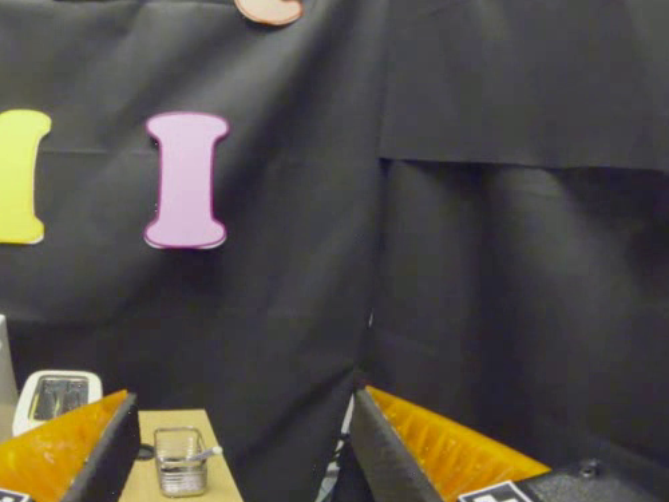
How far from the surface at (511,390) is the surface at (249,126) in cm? 76.1 cm
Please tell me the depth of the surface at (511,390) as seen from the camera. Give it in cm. 66.3 cm
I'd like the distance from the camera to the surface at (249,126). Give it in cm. 83.1 cm
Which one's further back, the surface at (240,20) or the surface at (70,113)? the surface at (240,20)
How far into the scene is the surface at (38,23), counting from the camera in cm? 59.8 cm
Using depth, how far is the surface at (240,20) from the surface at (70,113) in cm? 44.0 cm
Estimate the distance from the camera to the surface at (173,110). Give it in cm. 78.1 cm
